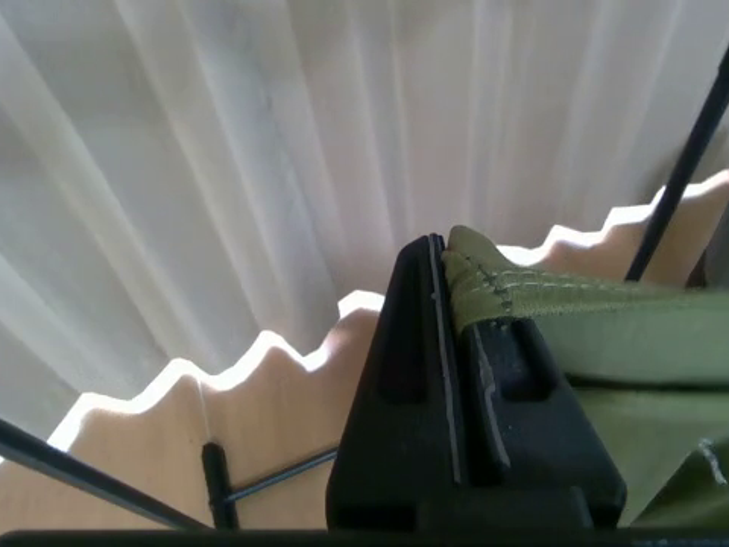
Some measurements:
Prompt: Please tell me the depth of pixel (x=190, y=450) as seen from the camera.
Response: about 105.7cm

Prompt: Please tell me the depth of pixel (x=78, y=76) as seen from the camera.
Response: about 63.2cm

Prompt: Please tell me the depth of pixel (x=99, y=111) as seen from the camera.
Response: about 67.1cm

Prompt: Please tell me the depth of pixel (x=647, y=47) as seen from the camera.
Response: about 89.7cm

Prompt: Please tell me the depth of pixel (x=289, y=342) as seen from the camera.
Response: about 113.2cm

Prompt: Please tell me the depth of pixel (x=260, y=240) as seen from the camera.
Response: about 87.6cm

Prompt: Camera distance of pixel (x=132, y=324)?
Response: about 100.6cm

